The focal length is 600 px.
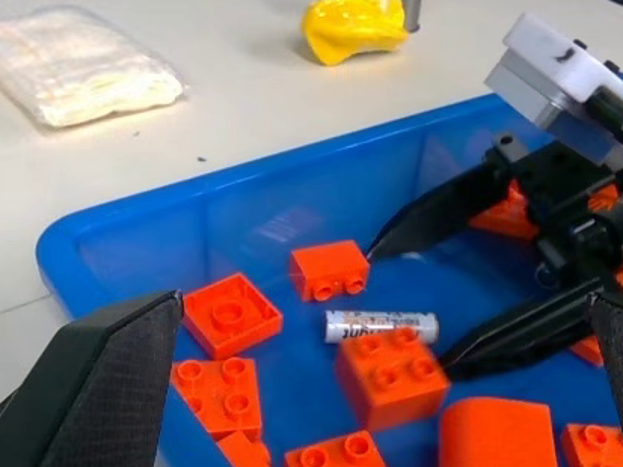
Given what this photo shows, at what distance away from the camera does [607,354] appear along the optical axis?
3.69 inches

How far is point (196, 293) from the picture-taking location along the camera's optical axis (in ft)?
0.76

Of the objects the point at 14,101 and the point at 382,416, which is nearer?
the point at 382,416

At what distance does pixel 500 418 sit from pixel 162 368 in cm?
13.0

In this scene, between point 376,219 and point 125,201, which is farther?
point 376,219

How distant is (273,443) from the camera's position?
198 mm

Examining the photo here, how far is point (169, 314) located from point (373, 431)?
13.3 cm

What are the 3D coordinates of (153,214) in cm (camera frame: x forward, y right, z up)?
(20.6, -5.4, 0.6)

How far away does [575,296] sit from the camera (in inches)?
8.43

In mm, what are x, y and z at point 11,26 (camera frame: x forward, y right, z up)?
(402, -198, 137)

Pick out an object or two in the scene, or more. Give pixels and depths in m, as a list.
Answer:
- orange brick (389, 371): 0.203 m
- battery (377, 324): 0.229 m

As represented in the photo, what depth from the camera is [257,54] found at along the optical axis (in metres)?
0.47

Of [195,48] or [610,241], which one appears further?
[195,48]

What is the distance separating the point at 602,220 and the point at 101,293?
180 millimetres

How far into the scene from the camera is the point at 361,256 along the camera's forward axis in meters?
0.26

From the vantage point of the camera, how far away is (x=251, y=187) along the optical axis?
0.23 m

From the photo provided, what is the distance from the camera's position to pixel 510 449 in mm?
174

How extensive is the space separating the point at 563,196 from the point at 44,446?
8.16 inches
